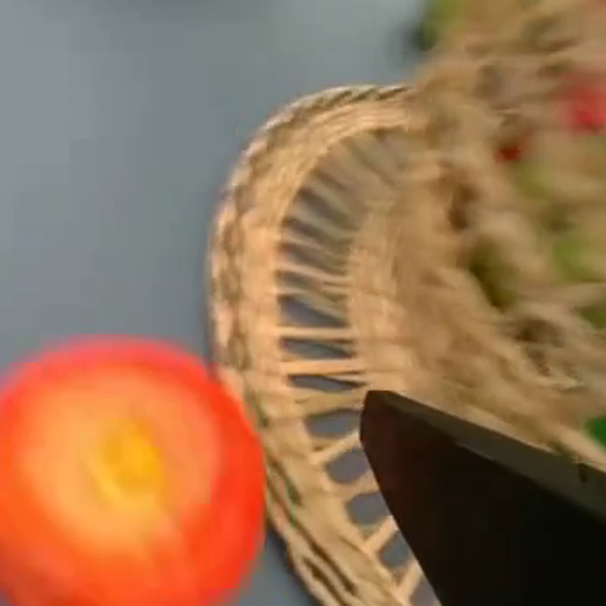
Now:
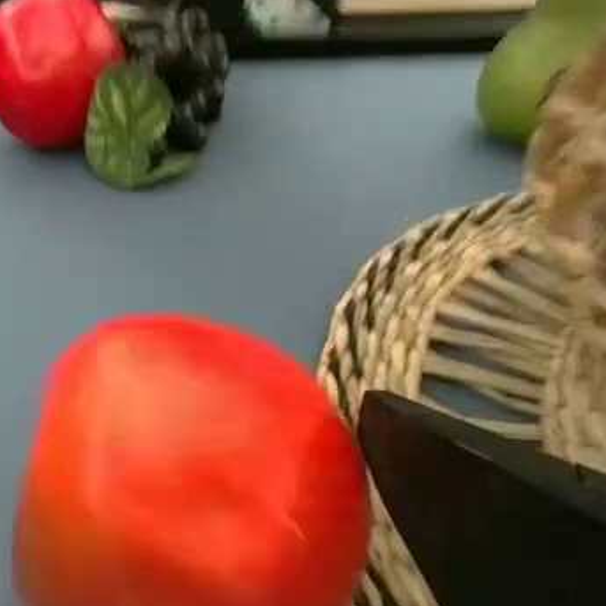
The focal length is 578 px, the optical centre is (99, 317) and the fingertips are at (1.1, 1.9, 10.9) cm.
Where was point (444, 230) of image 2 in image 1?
[330, 102]
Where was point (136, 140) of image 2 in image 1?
out of view
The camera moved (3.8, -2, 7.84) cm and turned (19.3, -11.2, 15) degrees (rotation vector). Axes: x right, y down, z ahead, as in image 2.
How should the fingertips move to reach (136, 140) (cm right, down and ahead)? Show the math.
Match in image 1: out of view, so can't triangulate
Depth by eye ~ 26.9 cm
Right of the camera = (x - centre x) * depth / focal length = (136 - 99) * 26.9 / 578 = 1.7 cm
Down from the camera = (y - centre y) * depth / focal length = (140 - 317) * 26.9 / 578 = -8.2 cm
From the fingertips = (right, down, depth) - fingertips = (1.7, -8.2, 26.9) - (1.1, 1.9, 10.9) = (0.6, -10.1, 16.0) cm
Between the fingers? no
